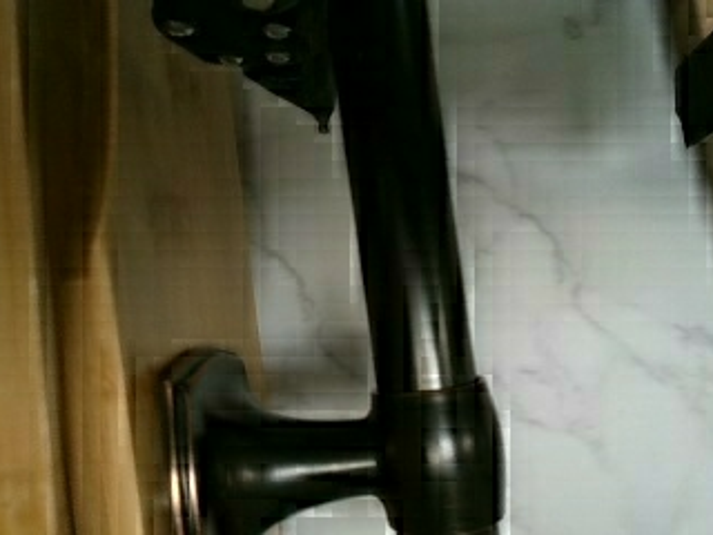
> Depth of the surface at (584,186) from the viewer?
22.6 centimeters.
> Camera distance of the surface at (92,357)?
10.8 centimeters.
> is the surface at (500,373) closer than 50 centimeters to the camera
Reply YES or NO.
YES.
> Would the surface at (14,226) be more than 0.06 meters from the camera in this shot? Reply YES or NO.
YES.
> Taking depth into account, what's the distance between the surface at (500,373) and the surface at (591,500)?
5.1 centimeters.
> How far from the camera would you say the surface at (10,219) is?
10.3 centimeters.
